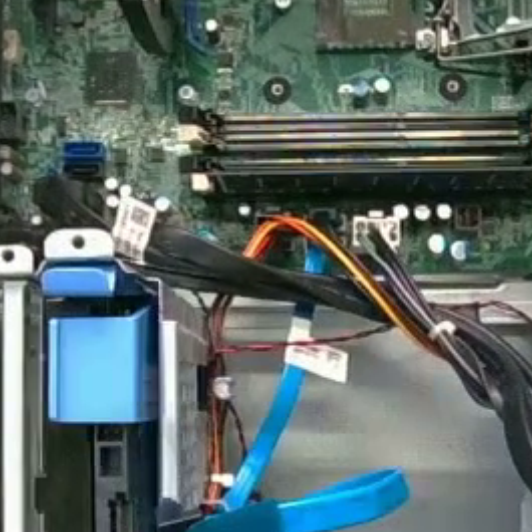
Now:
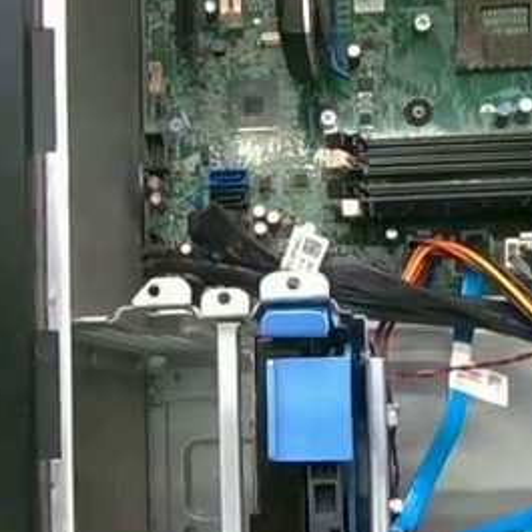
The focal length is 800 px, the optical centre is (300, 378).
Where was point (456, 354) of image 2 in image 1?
[295, 329]
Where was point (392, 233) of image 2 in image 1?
[245, 210]
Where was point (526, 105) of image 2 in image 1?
[383, 86]
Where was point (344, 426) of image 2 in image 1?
[128, 387]
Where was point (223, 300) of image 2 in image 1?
[7, 257]
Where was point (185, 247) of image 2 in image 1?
[36, 219]
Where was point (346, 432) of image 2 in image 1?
[130, 393]
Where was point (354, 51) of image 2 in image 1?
[211, 25]
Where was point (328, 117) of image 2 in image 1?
[186, 92]
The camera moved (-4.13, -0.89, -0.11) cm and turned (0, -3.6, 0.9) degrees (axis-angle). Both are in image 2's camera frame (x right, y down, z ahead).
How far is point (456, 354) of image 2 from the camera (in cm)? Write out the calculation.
Match in image 1: (295, 329)
Lens distortion: small
Corrected for the turn = (295, 329) rotated by (0, 3.6, -0.9) degrees = (345, 329)
Disparity in x = 345 - 456 = -111 px
Pixels from centre = 345 - 300 = 45 px
Depth = (focal length * move right - pixels from centre * move ahead) / disparity = (800 * (-4.13) - 45 * (-0.11)) / (-111) = (-3304 - (-4.95)) / (-111) = -3299.05 / (-111) = 29.7 cm
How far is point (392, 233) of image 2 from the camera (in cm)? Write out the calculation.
Match in image 1: (245, 210)
Lens distortion: small
Corrected for the turn = (245, 210) rotated by (0, 3.6, -0.9) degrees = (293, 211)
Disparity in x = 293 - 392 = -99 px
Pixels from centre = 293 - 300 = -7 px
Depth = (focal length * move right - pixels from centre * move ahead) / disparity = (800 * (-4.13) - (-7) * (-0.11)) / (-99) = (-3304 - 0.77) / (-99) = -3304.77 / (-99) = 33.4 cm
